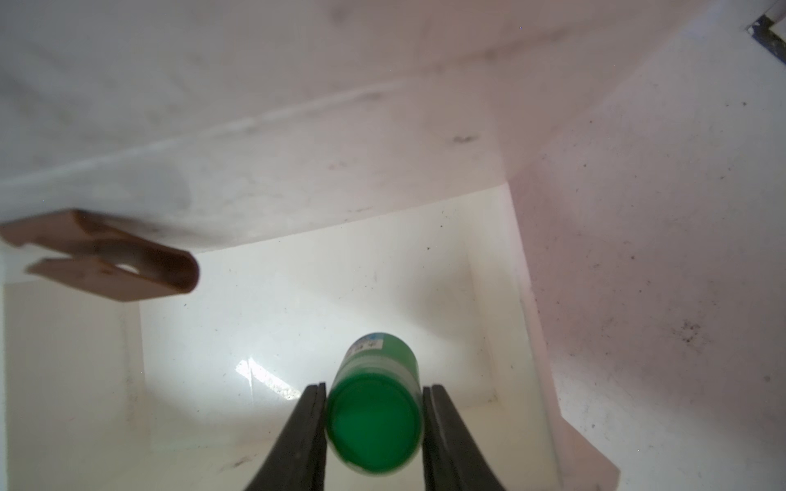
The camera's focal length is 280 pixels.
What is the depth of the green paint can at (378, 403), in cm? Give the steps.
Real size: about 2.8 cm
Opposite edges: (327, 403), (421, 403)
Size in the image = 421 - 327 = 94 px
Distance = focal length * real size / size in the image = 280 * 2.8 / 94 = 8.3 cm
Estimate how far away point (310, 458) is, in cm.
6.5
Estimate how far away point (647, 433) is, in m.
0.163
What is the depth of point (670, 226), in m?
0.173
